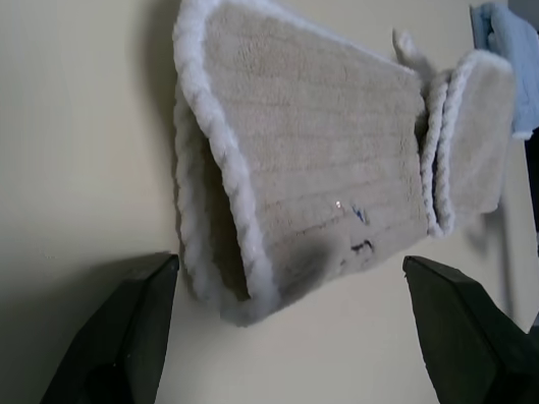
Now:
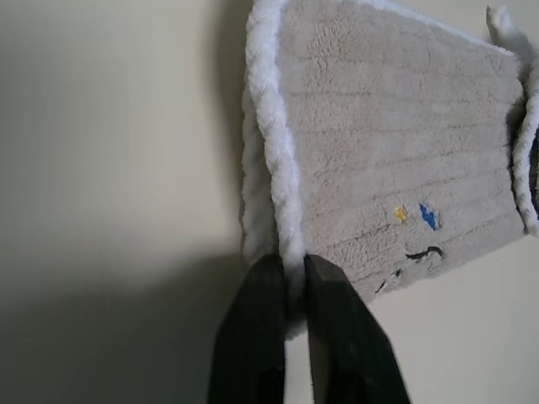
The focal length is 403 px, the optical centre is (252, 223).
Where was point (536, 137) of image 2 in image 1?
[436, 150]
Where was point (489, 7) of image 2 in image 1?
[395, 31]
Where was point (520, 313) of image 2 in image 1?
hidden
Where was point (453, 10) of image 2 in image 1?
[364, 31]
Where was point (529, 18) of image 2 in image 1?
[425, 42]
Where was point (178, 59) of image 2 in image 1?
[94, 67]
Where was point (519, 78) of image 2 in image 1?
[421, 94]
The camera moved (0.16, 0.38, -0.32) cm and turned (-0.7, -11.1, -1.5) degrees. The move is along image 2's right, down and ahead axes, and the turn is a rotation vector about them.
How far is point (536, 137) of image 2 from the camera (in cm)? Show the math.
In image 1: (436, 150)
Lens distortion: small
Corrected for the turn = (436, 150) rotated by (0.7, 11.1, 1.5) degrees = (544, 142)
Disparity in x = 544 - 536 = 8 px, too small to triangulate
Estimated depth ≈ 23.1 cm
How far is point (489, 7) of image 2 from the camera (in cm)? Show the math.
In image 1: (395, 31)
Lens distortion: small
Corrected for the turn = (395, 31) rotated by (0.7, 11.1, 1.5) degrees = (498, 11)
Disparity in x = 498 - 489 = 9 px, too small to triangulate
Estimated depth ≈ 24.8 cm
